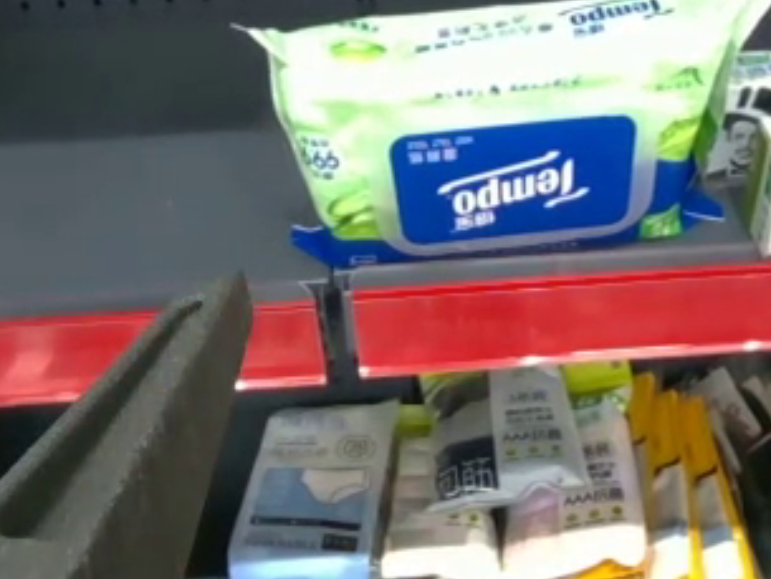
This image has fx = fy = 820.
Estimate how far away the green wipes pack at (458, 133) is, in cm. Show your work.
Real size ≈ 17.7 cm
Opposite edges: (296, 152), (722, 103)
Size in the image = √((722 - 296)² + (152 - 103)²) = 429 px
Depth = focal length × real size / size in the image = 820 × 17.7 / 429 = 33.8 cm
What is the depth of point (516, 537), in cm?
75.3
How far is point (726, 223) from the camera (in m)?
0.401
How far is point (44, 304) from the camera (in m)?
0.369
